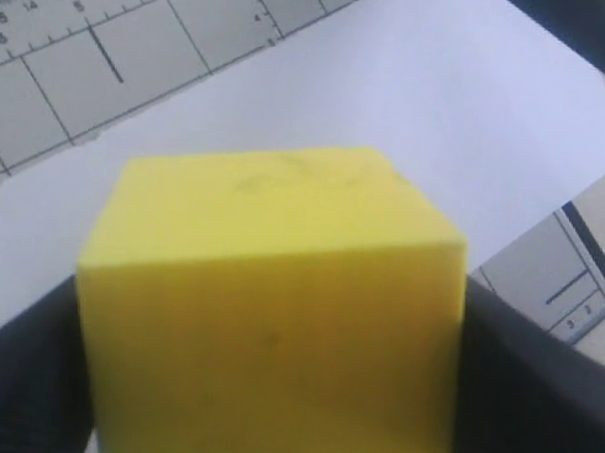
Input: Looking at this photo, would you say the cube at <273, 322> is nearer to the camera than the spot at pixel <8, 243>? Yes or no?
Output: yes
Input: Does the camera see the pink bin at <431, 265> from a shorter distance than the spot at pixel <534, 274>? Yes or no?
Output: I don't see a pink bin.
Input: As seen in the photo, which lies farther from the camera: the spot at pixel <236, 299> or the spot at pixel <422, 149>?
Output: the spot at pixel <422, 149>
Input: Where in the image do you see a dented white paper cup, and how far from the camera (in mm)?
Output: I don't see any dented white paper cup in this image.
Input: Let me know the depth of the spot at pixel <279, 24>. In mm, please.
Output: 214 millimetres
